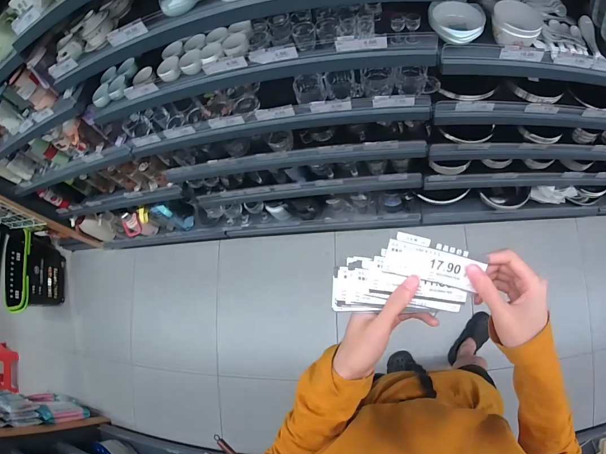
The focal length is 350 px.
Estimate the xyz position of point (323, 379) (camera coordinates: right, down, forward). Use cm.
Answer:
(1.6, 15.3, 32.6)

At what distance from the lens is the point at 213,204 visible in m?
1.422

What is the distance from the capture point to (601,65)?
1.641 ft

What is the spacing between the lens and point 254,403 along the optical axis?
58.78 inches

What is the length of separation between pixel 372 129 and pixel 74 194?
55.51 inches

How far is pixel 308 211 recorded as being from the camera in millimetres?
1426

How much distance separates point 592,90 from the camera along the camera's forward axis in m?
0.749

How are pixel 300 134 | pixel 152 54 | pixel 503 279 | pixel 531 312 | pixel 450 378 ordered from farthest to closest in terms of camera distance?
pixel 300 134, pixel 152 54, pixel 450 378, pixel 503 279, pixel 531 312

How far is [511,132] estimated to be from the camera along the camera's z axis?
869 millimetres

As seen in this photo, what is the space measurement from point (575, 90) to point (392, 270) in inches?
39.41

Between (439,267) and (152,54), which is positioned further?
(152,54)

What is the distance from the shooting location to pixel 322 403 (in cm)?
33.0

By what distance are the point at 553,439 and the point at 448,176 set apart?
101.5 centimetres

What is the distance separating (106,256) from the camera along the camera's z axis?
1.961m

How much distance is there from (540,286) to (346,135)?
31.58 inches

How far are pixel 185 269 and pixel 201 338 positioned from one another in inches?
14.89

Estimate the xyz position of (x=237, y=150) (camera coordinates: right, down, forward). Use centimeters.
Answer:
(-22.1, -24.6, 110.3)

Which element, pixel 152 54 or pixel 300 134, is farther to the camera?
pixel 300 134

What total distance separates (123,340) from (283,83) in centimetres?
174.5

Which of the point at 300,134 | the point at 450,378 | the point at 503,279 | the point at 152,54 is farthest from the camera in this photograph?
the point at 300,134

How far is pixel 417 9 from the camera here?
0.758 metres

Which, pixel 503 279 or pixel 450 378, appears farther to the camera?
pixel 450 378

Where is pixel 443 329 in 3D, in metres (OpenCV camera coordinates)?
(0.560, 0.416, 1.275)
